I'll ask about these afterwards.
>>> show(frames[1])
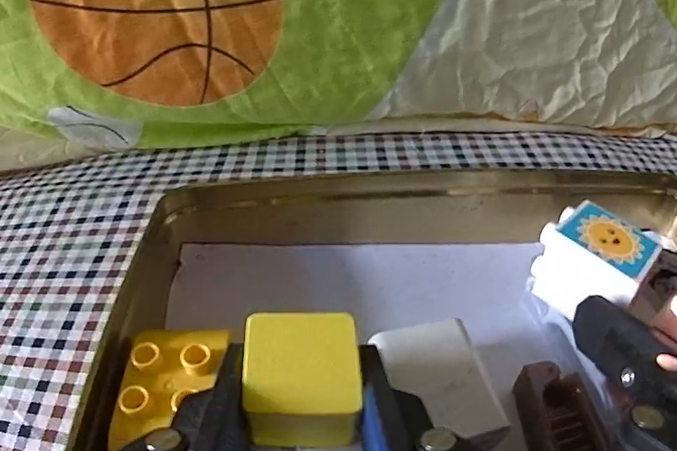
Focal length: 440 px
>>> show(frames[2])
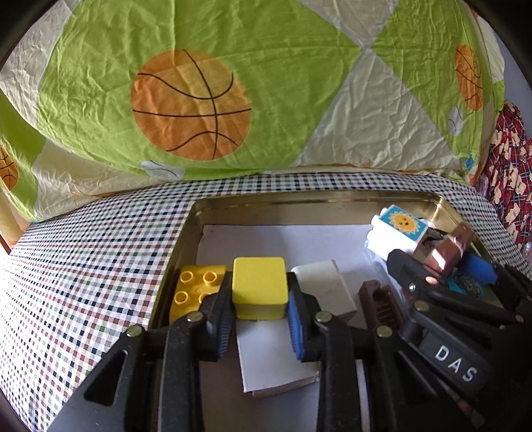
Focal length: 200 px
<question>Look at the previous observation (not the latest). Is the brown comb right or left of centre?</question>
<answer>right</answer>
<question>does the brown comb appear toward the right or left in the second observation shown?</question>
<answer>right</answer>
